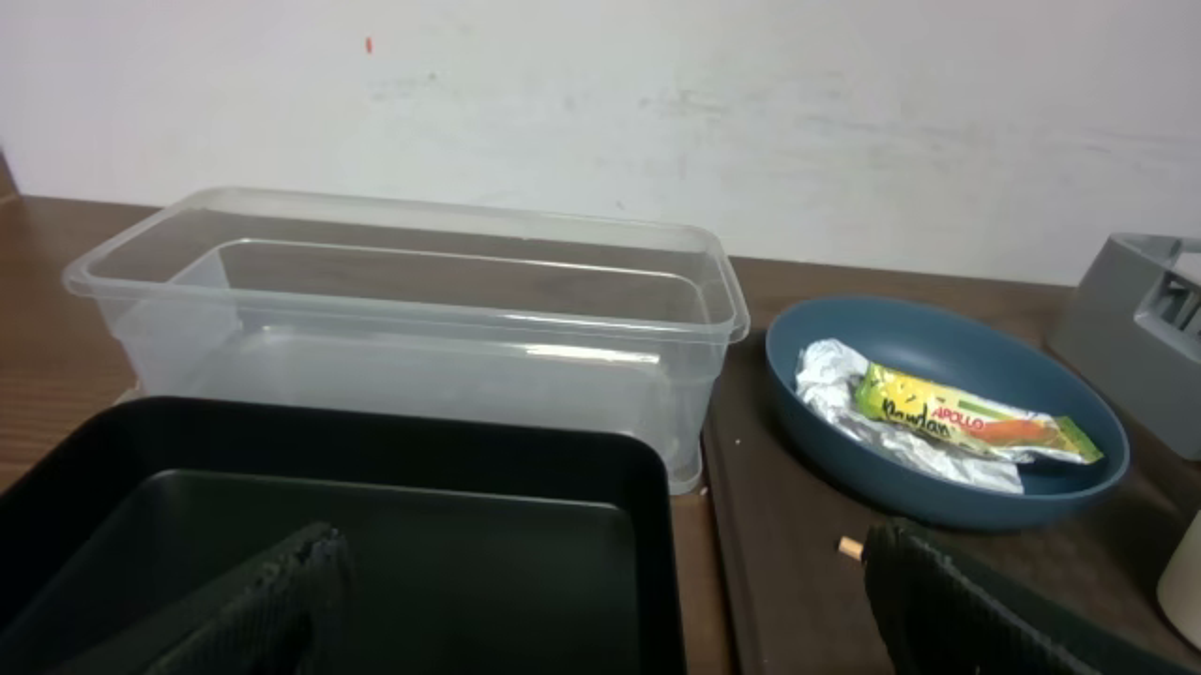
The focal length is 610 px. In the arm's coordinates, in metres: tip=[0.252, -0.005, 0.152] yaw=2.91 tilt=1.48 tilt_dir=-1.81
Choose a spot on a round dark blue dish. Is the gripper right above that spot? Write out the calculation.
Round dark blue dish: at (911, 336)
Spot straight below the gripper: below the image
Error right in the image ≈ 0.237 m
Error up in the image ≈ 0.316 m
Image right, in the arm's axes = (cos(yaw), sin(yaw)) = (cos(2.91), sin(2.91)) = (-0.973, 0.230)
Image up, in the arm's axes = (-sin(yaw), cos(yaw)) = (-0.230, -0.973)
Move = error right · image right + error up · image up = 0.237 · (-0.973, 0.230) + 0.316 · (-0.230, -0.973) = (-0.303, -0.253) m
New position = tip + move = (0.252, -0.005) + (-0.303, -0.253) = (-0.051, -0.258) m
Distance to move = √((-0.303)² + (-0.253)²) = 0.395 m
Lined up (within 0.02 m)? 0.395 ≥ 0.02, so no
